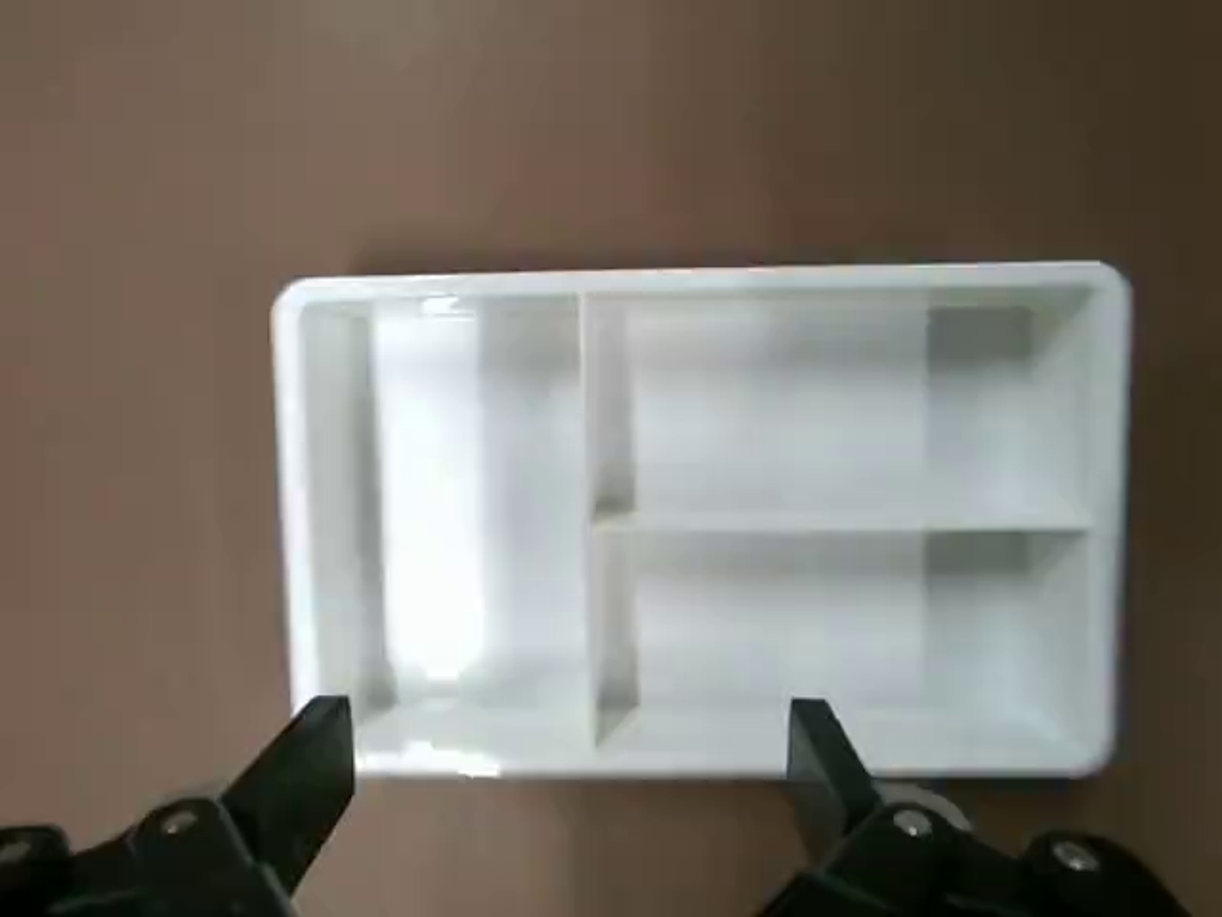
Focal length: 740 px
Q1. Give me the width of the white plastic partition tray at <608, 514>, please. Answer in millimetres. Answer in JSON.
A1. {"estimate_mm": 148}

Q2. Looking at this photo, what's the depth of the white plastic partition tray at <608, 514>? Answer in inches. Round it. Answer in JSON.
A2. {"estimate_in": 9}

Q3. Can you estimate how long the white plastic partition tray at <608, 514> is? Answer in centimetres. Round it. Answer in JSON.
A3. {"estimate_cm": 24}

